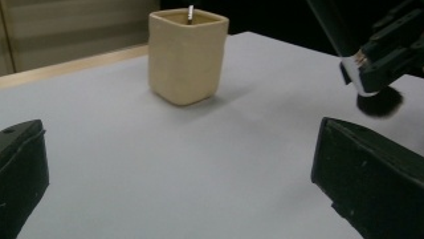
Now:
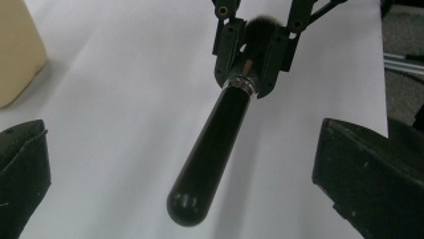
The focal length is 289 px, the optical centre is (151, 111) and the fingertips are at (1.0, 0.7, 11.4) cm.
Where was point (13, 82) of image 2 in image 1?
[194, 93]
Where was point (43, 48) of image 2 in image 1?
[218, 83]
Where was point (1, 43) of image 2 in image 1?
[204, 64]
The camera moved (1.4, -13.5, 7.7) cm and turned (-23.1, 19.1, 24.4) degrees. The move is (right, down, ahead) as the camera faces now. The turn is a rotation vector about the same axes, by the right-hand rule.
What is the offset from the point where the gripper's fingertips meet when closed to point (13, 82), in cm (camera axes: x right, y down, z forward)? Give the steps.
Same point in image 1: (194, 93)
Lens distortion: small
Corrected for the turn = (194, 93) rotated by (23.1, -19.1, -24.4) degrees = (57, -30)
Parallax in y = -30 - 82 = -112 px
Pixels from centre = -30 - 111 = -141 px
Depth = (focal length * move down - pixels from centre * move ahead) / parallax = (289 * (-13.5) - (-141) * 7.7) / (-112) = (-3901.5 - (-1085.7)) / (-112) = -2815.8 / (-112) = 25.1 cm
Right of the camera = (x - centre x) * depth / focal length = (13 - 151) * 25.1 / 289 = -12.0 cm
Down from the camera = (y - centre y) * depth / focal length = (82 - 111) * 25.1 / 289 = -2.5 cm
From the fingertips = (right, down, depth) - fingertips = (-12.0, -2.5, 25.1) - (1.0, 0.7, 11.4) = (-13.0, -3.2, 13.7) cm
Between the fingers? no
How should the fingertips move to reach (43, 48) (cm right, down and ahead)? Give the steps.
Same point in image 1: (218, 83)
Lens distortion: small
Corrected for the turn = (218, 83) rotated by (23.1, -19.1, -24.4) degrees = (77, -51)
Parallax in y = -51 - 48 = -99 px
Pixels from centre = -51 - 111 = -162 px
Depth = (focal length * move down - pixels from centre * move ahead) / parallax = (289 * (-13.5) - (-162) * 7.7) / (-99) = (-3901.5 - (-1247.4)) / (-99) = -2654.1 / (-99) = 26.8 cm
Right of the camera = (x - centre x) * depth / focal length = (43 - 151) * 26.8 / 289 = -10.0 cm
Down from the camera = (y - centre y) * depth / focal length = (48 - 111) * 26.8 / 289 = -5.8 cm
From the fingertips = (right, down, depth) - fingertips = (-10.0, -5.8, 26.8) - (1.0, 0.7, 11.4) = (-11.0, -6.5, 15.4) cm
Between the fingers? no
